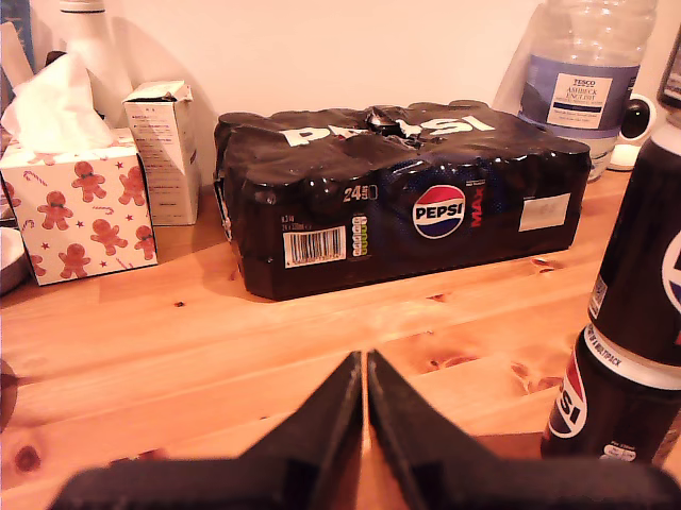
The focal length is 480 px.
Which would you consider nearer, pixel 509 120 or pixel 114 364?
pixel 114 364

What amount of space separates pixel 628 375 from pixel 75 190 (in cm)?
46.3

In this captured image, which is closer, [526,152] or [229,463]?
[229,463]

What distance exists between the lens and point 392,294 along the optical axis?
48.6 centimetres

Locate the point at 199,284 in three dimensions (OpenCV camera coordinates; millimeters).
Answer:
(-152, 24, 495)

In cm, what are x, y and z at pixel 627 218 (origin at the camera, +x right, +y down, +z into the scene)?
(13.1, -2.0, 22.7)

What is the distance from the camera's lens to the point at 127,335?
1.393 feet

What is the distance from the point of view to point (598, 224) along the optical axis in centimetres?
63.8

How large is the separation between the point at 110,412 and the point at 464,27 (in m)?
0.670

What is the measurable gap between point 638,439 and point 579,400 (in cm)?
3.3

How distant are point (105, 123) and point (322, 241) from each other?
0.283 meters

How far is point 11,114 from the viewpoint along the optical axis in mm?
451

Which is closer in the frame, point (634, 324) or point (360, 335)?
point (634, 324)

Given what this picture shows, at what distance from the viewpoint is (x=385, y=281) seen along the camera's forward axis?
19.92 inches

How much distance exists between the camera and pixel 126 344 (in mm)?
413

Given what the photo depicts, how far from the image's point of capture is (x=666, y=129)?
208mm

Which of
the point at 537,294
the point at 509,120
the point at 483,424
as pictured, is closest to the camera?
the point at 483,424

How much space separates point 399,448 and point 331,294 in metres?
0.402

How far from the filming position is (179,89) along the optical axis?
22.39 inches

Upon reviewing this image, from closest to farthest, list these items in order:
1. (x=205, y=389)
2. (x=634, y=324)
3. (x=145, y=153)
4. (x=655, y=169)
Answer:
1. (x=655, y=169)
2. (x=634, y=324)
3. (x=205, y=389)
4. (x=145, y=153)

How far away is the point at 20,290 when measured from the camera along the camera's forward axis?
47.6cm

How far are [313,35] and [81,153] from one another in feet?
1.115

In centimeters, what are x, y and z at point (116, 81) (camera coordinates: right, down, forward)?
(-25.8, -20.0, 53.9)
